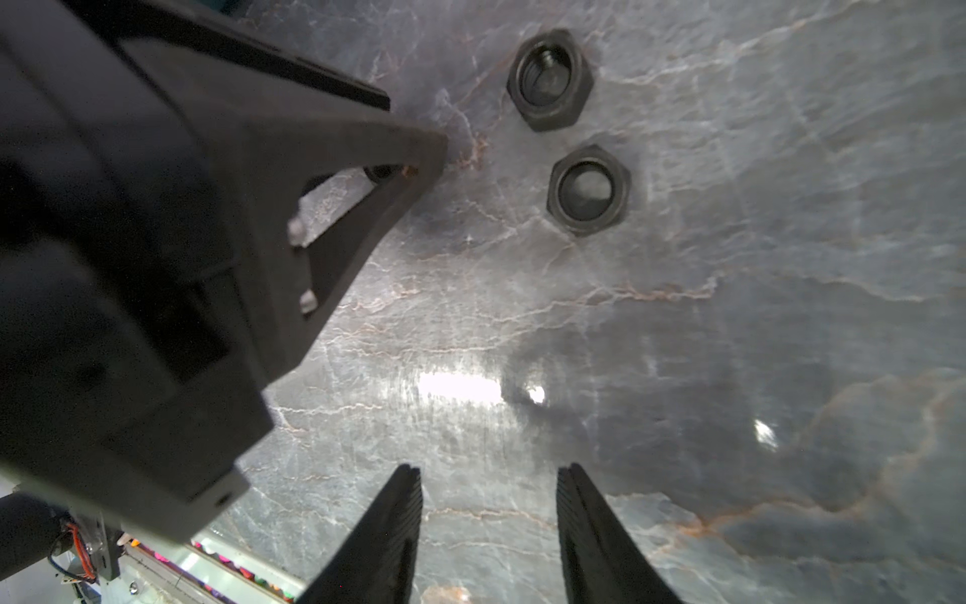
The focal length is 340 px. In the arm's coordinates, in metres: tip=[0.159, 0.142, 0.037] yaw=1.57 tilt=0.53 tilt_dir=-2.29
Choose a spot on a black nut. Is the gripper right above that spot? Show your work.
Black nut: pixel (551, 78)
Spot straight below the gripper: (515, 441)
Error right in the picture ≈ 0.011 m
Error up in the picture ≈ 0.108 m
Picture right, in the arm's axes = (cos(yaw), sin(yaw)) = (cos(1.57), sin(1.57)) = (0.001, 1.000)
Picture up, in the arm's axes = (-sin(yaw), cos(yaw)) = (-1.000, 0.001)
Move = error right × picture right + error up × picture up = 0.011 × (0.001, 1.000) + 0.108 × (-1.000, 0.001) = (-0.108, 0.011) m
Goal = tip + move = (0.159, 0.142) + (-0.108, 0.011) = (0.051, 0.153) m
Length of the move = √((-0.108)² + 0.011²) = 0.109 m
Lined up (within 0.02 m)? 0.109 ≥ 0.02, so no
